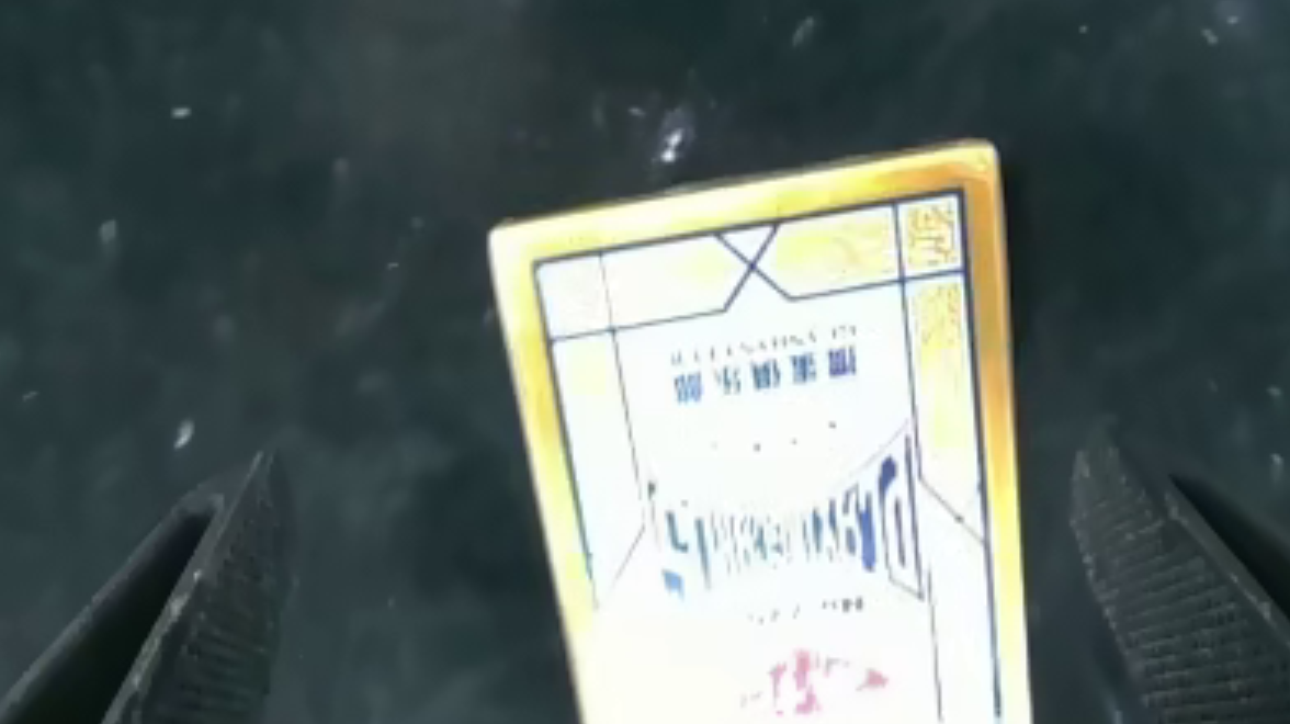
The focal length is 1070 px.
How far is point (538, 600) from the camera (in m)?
0.16
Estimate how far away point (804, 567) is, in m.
0.14
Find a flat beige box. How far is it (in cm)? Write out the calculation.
Position in the image: (791, 515)
Endpoints: (550, 569), (1018, 490)
Span in pixels = √((1018 - 550)² + (569 - 490)²) = 475 px
Physical span ≈ 6.2 cm
Depth = focal length × physical span / span in pixels = 1070 × 6.2 / 475 = 14.0 cm
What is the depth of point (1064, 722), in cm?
16.5
